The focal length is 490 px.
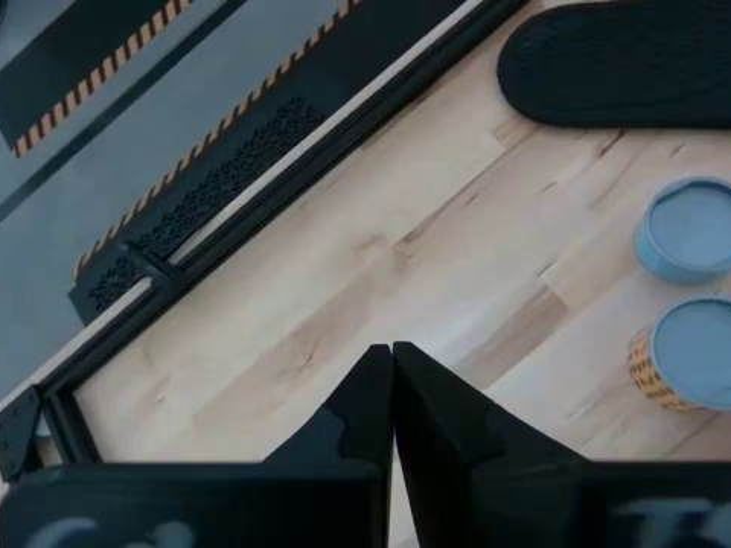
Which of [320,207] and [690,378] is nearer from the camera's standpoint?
[690,378]

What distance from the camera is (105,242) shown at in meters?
1.672

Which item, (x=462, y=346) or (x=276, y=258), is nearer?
(x=462, y=346)

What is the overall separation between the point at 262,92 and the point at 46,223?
0.951m

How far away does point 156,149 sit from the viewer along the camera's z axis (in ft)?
5.701

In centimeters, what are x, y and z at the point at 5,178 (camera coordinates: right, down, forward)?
(-146.3, -38.6, 191.9)

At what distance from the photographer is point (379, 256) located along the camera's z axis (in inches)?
16.11

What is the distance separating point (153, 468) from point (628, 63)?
0.449 m

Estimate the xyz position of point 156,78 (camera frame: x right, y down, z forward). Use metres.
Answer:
(-0.802, -0.747, 1.845)

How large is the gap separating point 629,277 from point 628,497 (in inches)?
14.17

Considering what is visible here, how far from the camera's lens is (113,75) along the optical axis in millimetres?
1923

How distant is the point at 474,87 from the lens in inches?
17.04

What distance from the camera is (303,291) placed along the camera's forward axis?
418 millimetres

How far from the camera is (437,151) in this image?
1.392 feet

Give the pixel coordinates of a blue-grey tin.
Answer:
(699, 229)

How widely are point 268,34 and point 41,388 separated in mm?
1633

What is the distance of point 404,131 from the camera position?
0.438 meters

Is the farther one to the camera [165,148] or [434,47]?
[165,148]
